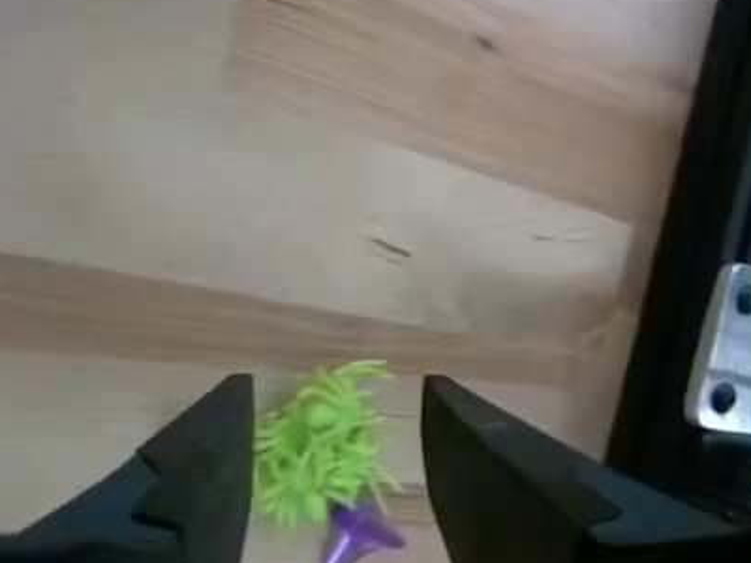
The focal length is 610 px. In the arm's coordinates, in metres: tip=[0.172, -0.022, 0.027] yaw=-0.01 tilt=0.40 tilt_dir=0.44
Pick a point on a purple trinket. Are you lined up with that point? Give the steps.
Purple trinket: pixel (357, 533)
Where the gripper would land: (275, 351)
Gap right in the image: about 0.024 m
Gap up in the image: about -0.053 m
Image right, in the arm's axes = (cos(yaw), sin(yaw)) = (cos(-0.01), sin(-0.01)) = (1.000, -0.010)
Image up, in the arm's axes = (-sin(yaw), cos(yaw)) = (0.010, 1.000)
Move = gap right * image right + gap up * image up = 0.024 * (1.000, -0.010) + (-0.053) * (0.010, 1.000) = (0.023, -0.053) m
Goal = tip + move = (0.172, -0.022) + (0.023, -0.053) = (0.195, -0.075) m
Length of the move = sqrt(0.023^2 + (-0.053)^2) = 0.058 m
Lined up (within 0.02 m)? 0.058 >= 0.02, so no
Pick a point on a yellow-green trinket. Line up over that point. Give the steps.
Yellow-green trinket: pixel (325, 438)
Where the gripper would land: (275, 351)
Gap right in the image: about 0.013 m
Gap up in the image: about -0.024 m
Image right, in the arm's axes = (cos(yaw), sin(yaw)) = (cos(-0.01), sin(-0.01)) = (1.000, -0.010)
Image up, in the arm's axes = (-sin(yaw), cos(yaw)) = (0.010, 1.000)
Move = gap right * image right + gap up * image up = 0.013 * (1.000, -0.010) + (-0.024) * (0.010, 1.000) = (0.013, -0.024) m
Goal = tip + move = (0.172, -0.022) + (0.013, -0.024) = (0.185, -0.046) m
Length of the move = sqrt(0.013^2 + (-0.024)^2) = 0.027 m
Lined up already (within 0.02 m)? 0.027 >= 0.02, so no
